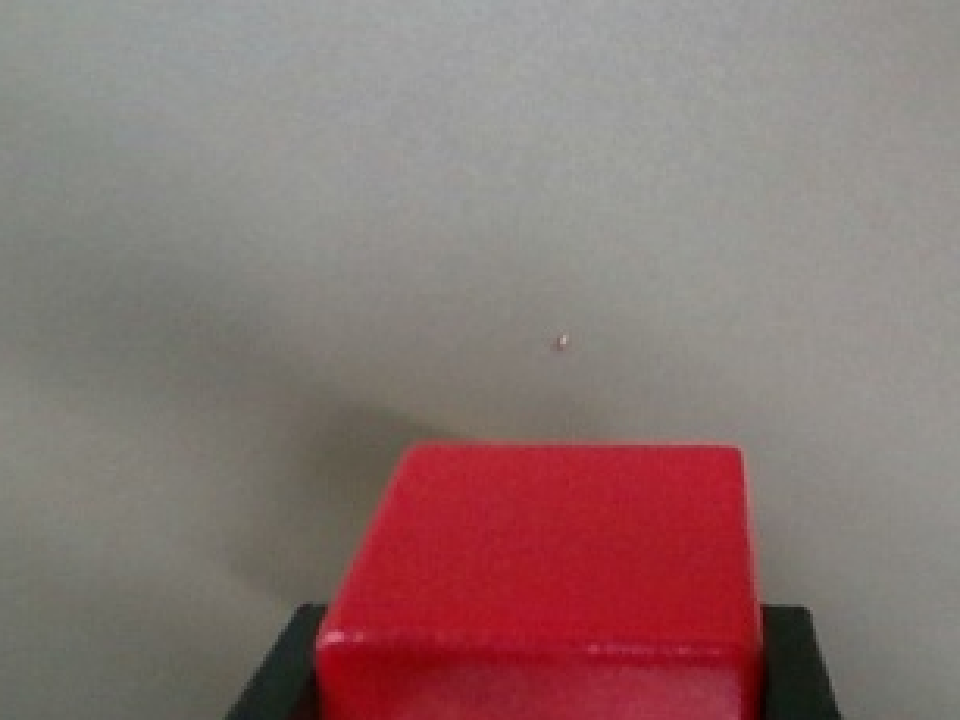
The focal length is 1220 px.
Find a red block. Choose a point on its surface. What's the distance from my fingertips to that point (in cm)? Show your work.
Where the fingertips would meet: at (549, 672), depth ~ 16.4 cm
Red block: at (542, 630), depth ~ 13.9 cm
Forward = object depth - fingertip depth = 13.9 - 16.4 = -2.5 cm
Right of the fingertips ~ 0.1 cm
Down from the fingertips ~ -1.5 cm
Total distance = sqrt(forward**2 + right**2 + down**2) = sqrt((-2.5)**2 + 0.1**2 + (-1.5)**2) = 2.9 cm
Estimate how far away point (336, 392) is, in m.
0.290
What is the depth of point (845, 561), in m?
0.309
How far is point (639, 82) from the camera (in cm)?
29.2
